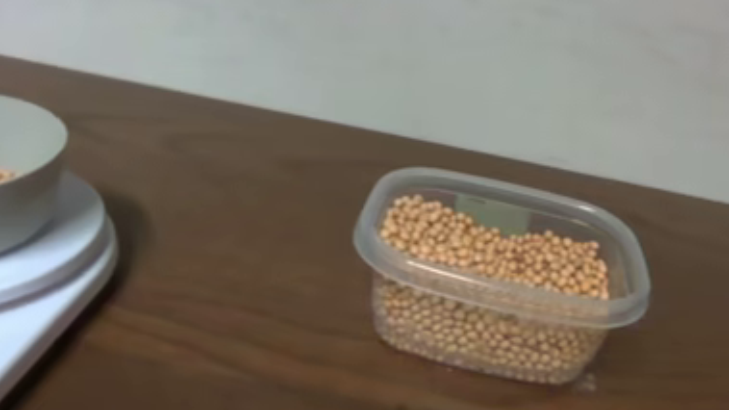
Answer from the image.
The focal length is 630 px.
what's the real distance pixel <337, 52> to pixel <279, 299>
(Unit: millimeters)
294
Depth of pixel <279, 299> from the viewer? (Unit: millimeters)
384
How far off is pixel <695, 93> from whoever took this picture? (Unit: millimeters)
550
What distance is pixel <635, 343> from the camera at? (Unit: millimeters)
385
